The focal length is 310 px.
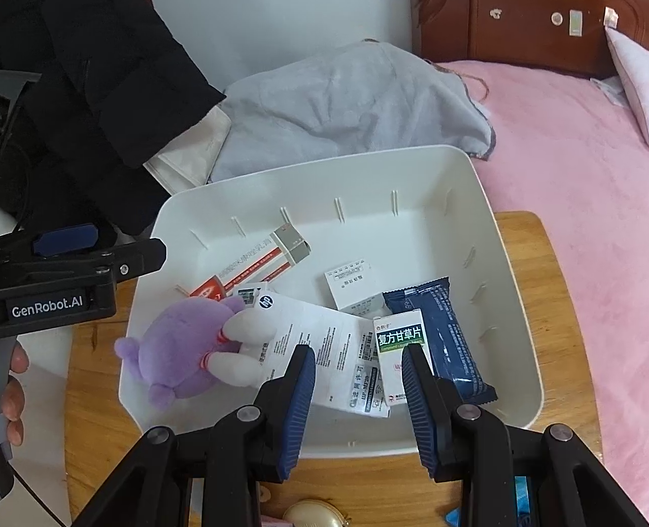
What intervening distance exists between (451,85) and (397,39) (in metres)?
0.361

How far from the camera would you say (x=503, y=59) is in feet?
1.981

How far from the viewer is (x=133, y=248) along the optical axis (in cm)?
18.2

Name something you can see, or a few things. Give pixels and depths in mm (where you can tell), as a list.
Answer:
- white HP box [315, 346]
- white bin [406, 239]: 314 mm
- purple plush toy [178, 346]: 201 mm
- dark blue packet [447, 336]: 227 mm
- green-and-white box [399, 346]

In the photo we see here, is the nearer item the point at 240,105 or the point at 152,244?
the point at 152,244

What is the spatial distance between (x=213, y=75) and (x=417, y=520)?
1.075 m

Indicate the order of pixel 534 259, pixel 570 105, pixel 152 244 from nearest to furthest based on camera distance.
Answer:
pixel 152 244
pixel 534 259
pixel 570 105

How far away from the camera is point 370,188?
0.298 meters

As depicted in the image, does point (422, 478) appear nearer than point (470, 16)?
Yes

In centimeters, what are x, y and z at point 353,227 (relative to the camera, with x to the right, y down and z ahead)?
(3.0, -3.8, 33.2)

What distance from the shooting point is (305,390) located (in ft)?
0.324

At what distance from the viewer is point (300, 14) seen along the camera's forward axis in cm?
65.1

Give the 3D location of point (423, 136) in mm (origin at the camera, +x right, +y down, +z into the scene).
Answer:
(167, -222, 497)

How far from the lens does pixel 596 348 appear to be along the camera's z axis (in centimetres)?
29.4

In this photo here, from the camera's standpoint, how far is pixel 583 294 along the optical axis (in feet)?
1.089

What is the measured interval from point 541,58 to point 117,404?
1.149m

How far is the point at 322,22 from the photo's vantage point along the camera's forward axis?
669 mm

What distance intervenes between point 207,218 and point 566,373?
39.4 centimetres
